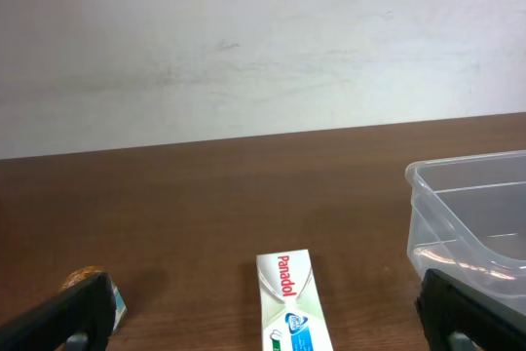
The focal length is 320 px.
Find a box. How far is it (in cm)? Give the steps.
Pixel: (293, 320)
Edge pixels: (261, 303), (319, 300)
Span in pixels = √((319 − 261)² + (303 − 300)²) = 58 px
Real span ≈ 4.6 cm
Depth = focal length × real span / span in pixels = 320 × 4.6 / 58 = 25.4 cm
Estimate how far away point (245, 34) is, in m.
0.529
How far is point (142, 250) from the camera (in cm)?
35.9
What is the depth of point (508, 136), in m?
0.545
